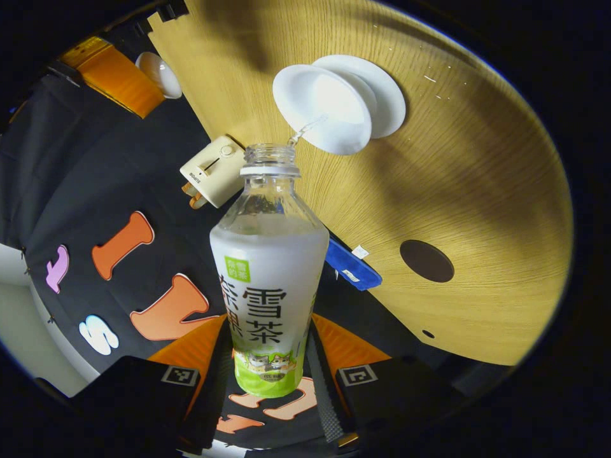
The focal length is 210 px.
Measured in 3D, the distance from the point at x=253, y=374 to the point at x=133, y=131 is seventy-two centimetres.
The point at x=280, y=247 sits eight centimetres from the camera.
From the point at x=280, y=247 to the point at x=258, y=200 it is three centimetres.
